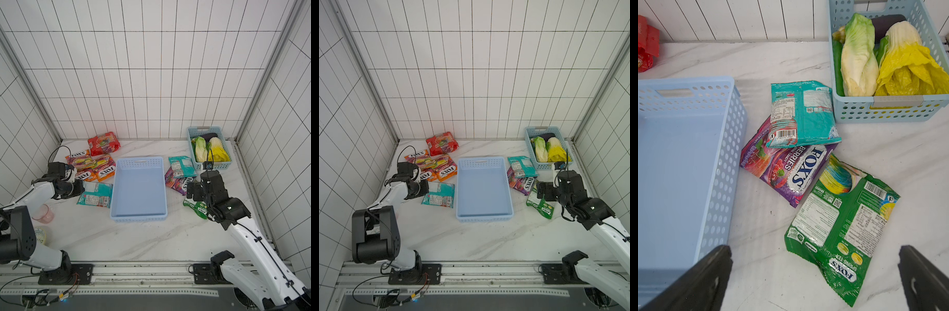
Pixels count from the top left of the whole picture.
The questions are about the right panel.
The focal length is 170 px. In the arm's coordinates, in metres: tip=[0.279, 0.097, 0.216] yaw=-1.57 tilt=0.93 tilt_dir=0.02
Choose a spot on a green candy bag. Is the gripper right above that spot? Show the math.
Green candy bag: pixel (841, 229)
Going straight down, the gripper lands at: (817, 251)
Error right in the picture ≈ 0.038 m
Error up in the picture ≈ 0.029 m
Picture right, in the arm's axes = (cos(yaw), sin(yaw)) = (cos(-1.57), sin(-1.57)) = (0.001, -1.000)
Picture up, in the arm's axes = (-sin(yaw), cos(yaw)) = (1.000, 0.001)
Move = error right × picture right + error up × picture up = 0.038 × (0.001, -1.000) + 0.029 × (1.000, 0.001) = (0.029, -0.038) m
Target = tip + move = (0.279, 0.097) + (0.029, -0.038) = (0.308, 0.059) m
Length of the move = √(0.029² + (-0.038)²) = 0.048 m
Lined up (within 0.02 m)? 0.048 ≥ 0.02, so no
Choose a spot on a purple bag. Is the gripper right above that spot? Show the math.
Purple bag: pixel (788, 172)
Going straight down, the gripper lands at: (817, 251)
Error right in the picture ≈ -0.051 m
Error up in the picture ≈ 0.115 m
Picture right, in the arm's axes = (cos(yaw), sin(yaw)) = (cos(-1.57), sin(-1.57)) = (0.001, -1.000)
Picture up, in the arm's axes = (-sin(yaw), cos(yaw)) = (1.000, 0.001)
Move = error right × picture right + error up × picture up = -0.051 × (0.001, -1.000) + 0.115 × (1.000, 0.001) = (0.115, 0.051) m
Target = tip + move = (0.279, 0.097) + (0.115, 0.051) = (0.394, 0.148) m
Length of the move = √(0.115² + 0.051²) = 0.126 m
Lined up (within 0.02 m)? 0.126 ≥ 0.02, so no
